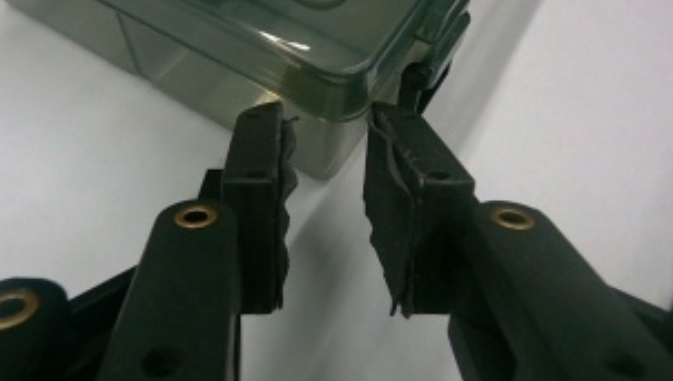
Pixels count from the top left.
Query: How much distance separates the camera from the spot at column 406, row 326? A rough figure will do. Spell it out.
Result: Eleven centimetres.
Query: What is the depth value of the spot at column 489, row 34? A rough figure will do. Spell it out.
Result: Sixteen centimetres.
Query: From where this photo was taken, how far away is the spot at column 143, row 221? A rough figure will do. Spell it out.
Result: Twelve centimetres.
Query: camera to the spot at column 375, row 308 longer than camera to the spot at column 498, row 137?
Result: No.
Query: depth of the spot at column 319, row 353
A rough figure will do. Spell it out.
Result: Eleven centimetres.
